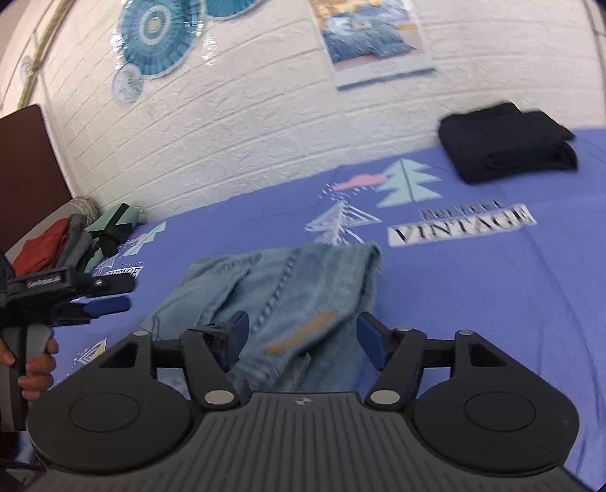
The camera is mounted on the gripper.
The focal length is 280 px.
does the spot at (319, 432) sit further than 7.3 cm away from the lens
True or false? false
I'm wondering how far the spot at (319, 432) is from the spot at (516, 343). 16.5 cm
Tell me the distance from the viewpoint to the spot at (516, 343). 13.8 cm
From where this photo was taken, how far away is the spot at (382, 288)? 23.5 cm
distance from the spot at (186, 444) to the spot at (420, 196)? 36.5 cm
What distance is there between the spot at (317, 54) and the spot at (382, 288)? 48.0 cm
